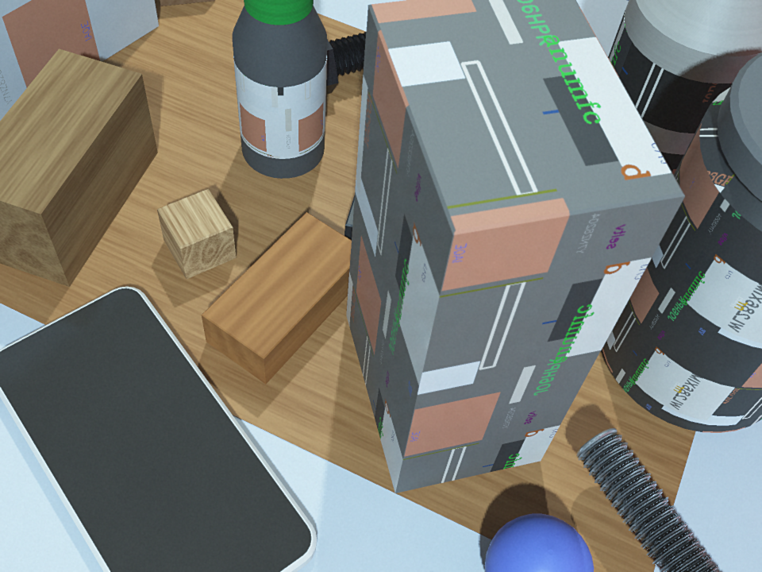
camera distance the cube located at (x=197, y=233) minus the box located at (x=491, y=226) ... 17.8 cm.
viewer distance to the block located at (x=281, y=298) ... 38.9 cm.
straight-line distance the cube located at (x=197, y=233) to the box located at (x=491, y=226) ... 20.9 cm.
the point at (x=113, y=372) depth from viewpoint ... 38.1 cm.
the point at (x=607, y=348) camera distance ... 40.0 cm.
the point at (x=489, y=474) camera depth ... 37.6 cm.
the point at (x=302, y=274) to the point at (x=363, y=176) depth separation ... 7.8 cm.
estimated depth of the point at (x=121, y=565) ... 33.7 cm.
